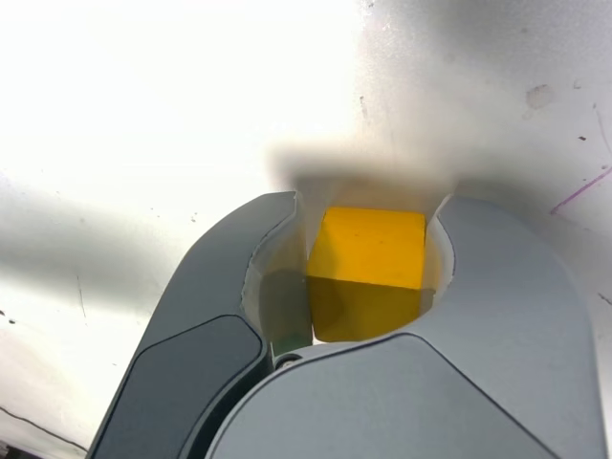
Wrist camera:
> Now determine: the spot at <344, 437> or the spot at <509, 190>, which is farther from the camera?
The spot at <509, 190>.
> Range to the spot at <205, 266>? Answer in millimetres.
Approximately 89 mm.
> The spot at <531, 292> and the spot at <465, 187>: which is further from the camera?
The spot at <465, 187>.
> Straight-line distance, the spot at <344, 437> to the spot at <465, 187>? Answer in millimetres.
Approximately 108 mm.
> what depth is the spot at <475, 318> at
Answer in millimetres.
Approximately 64 mm.
> distance camera the spot at <398, 178>
Answer in millimetres.
Approximately 139 mm.
